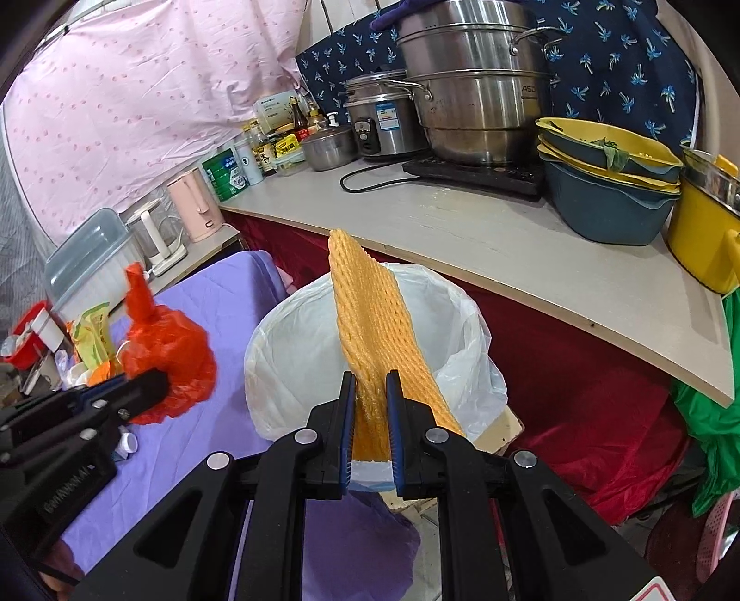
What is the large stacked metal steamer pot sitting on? A black cooktop on the counter
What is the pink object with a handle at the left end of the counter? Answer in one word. Kettle
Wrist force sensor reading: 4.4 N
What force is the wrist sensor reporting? The wrist sensor is reporting 4.4 N.
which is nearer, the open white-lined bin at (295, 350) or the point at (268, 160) the open white-lined bin at (295, 350)
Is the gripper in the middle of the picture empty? No, it is holding an orange textured cloth.
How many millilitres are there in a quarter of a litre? 250 millilitres
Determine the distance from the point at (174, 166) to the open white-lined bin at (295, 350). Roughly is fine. approximately 39 inches
